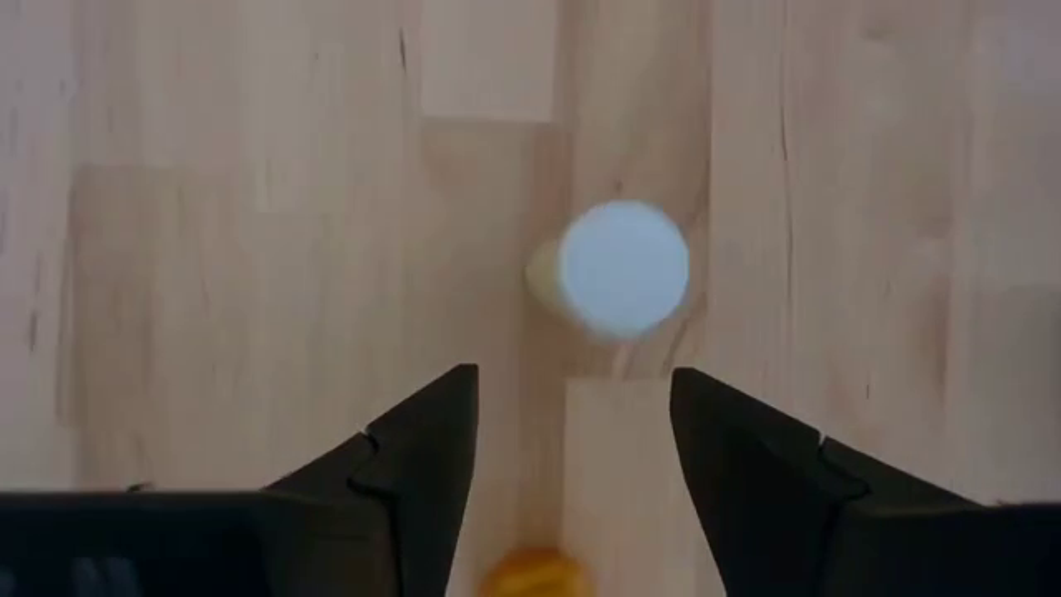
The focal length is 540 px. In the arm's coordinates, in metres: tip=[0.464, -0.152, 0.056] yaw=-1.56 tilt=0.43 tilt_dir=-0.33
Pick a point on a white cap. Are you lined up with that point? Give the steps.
White cap: pixel (622, 269)
Where the gripper would land: (538, 376)
Offset right in the image ≈ 0.006 m
Offset up in the image ≈ 0.026 m
Image right, in the arm's axes = (cos(yaw), sin(yaw)) = (cos(-1.56), sin(-1.56)) = (0.011, -1.000)
Image up, in the arm's axes = (-sin(yaw), cos(yaw)) = (1.000, 0.011)
Move = offset right * image right + offset up * image up = 0.006 * (0.011, -1.000) + 0.026 * (1.000, 0.011) = (0.026, -0.006) m
New position = tip + move = (0.464, -0.152) + (0.026, -0.006) = (0.490, -0.158) m
Length of the move = sqrt(0.026^2 + (-0.006)^2) = 0.027 m
Lined up (within 0.02 m)? 0.027 >= 0.02, so no
